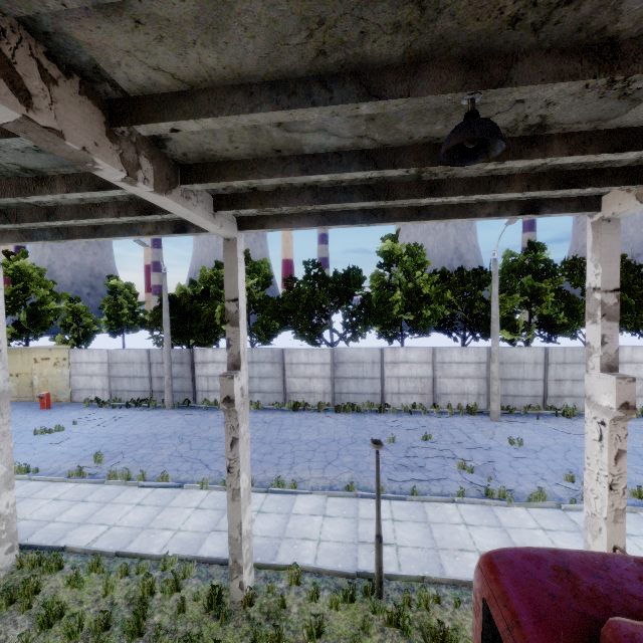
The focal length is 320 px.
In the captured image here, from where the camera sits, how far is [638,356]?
57.9 feet

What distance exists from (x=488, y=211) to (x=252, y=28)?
4.96 metres

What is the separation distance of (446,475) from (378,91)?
12.3 metres

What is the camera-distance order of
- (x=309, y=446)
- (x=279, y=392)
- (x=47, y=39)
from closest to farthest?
(x=47, y=39) → (x=309, y=446) → (x=279, y=392)

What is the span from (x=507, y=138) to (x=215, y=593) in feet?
31.0

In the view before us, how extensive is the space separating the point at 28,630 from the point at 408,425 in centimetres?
1454

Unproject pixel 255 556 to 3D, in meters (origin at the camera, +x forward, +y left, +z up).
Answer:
(8.02, 1.64, -5.85)

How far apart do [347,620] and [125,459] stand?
11.3m

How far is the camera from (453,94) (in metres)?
2.83

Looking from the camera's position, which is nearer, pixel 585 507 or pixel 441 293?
pixel 585 507

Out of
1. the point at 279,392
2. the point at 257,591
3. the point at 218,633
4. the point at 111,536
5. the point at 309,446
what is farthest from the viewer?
the point at 279,392

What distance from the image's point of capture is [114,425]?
17.6m

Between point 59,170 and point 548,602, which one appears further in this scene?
point 59,170

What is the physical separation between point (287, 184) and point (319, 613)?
7.66 metres

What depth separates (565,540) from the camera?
328 inches

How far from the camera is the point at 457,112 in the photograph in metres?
3.48

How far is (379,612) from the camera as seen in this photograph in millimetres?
6332

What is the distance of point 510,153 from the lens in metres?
3.94

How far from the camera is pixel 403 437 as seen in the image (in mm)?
15062

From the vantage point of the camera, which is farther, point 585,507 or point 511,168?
point 585,507

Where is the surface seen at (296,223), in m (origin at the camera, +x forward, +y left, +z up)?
(6.35, 0.49, 1.94)

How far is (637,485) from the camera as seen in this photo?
1001cm

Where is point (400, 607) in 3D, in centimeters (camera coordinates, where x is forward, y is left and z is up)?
(611, -150, -543)
